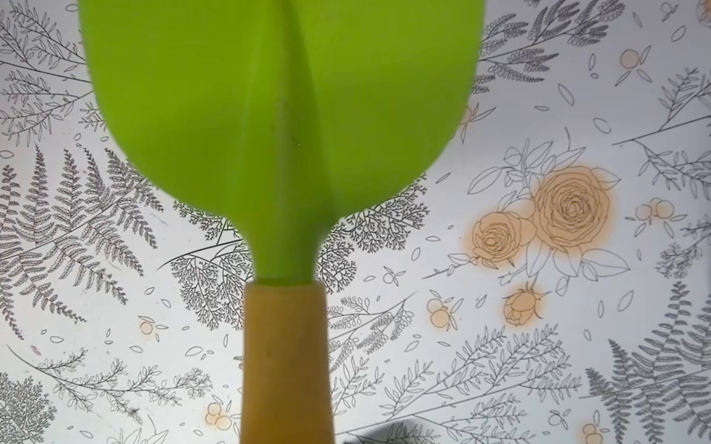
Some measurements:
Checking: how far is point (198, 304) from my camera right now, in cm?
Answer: ~21.8 cm
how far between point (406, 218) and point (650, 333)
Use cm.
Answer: ~14.6 cm
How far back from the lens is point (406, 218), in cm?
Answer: ~23.0 cm
